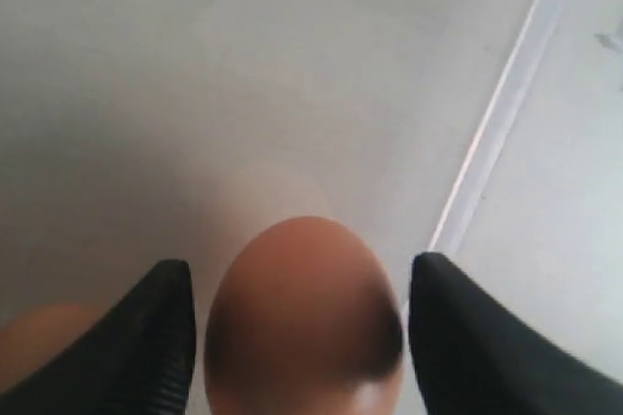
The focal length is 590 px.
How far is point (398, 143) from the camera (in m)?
0.160
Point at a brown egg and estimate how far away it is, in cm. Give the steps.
Pixel: (303, 339)
Opposite edges: (207, 333), (402, 333)
Apparent size = 402 − 207 = 195 px
True size ≈ 3.8 cm
Depth = focal length × true size / apparent size = 590 × 3.8 / 195 = 11.5 cm
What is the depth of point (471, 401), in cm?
8.6
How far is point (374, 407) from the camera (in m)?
0.109
